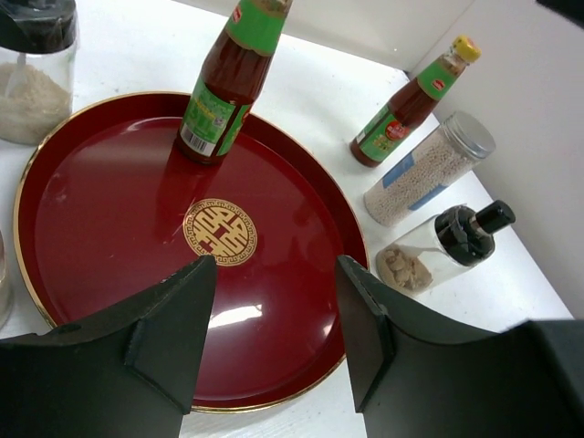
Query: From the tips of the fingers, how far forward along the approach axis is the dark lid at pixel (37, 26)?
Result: 146 mm.
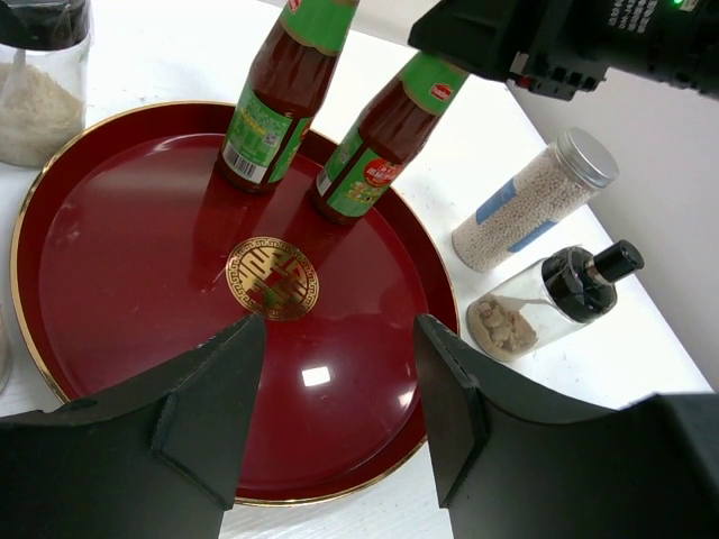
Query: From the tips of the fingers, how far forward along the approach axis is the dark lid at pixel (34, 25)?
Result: 141 mm.
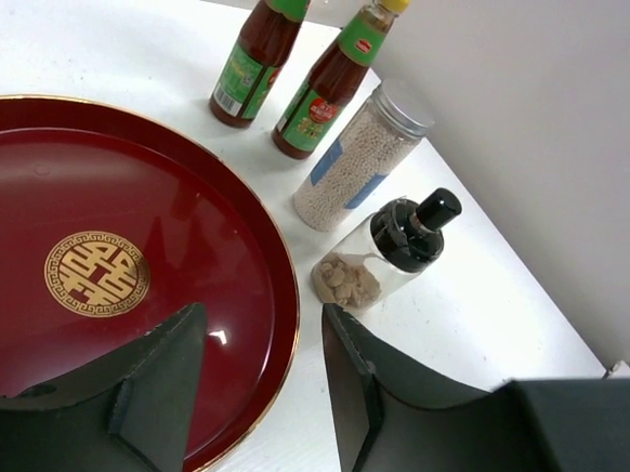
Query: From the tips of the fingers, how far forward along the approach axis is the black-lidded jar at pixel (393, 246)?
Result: 133 mm.
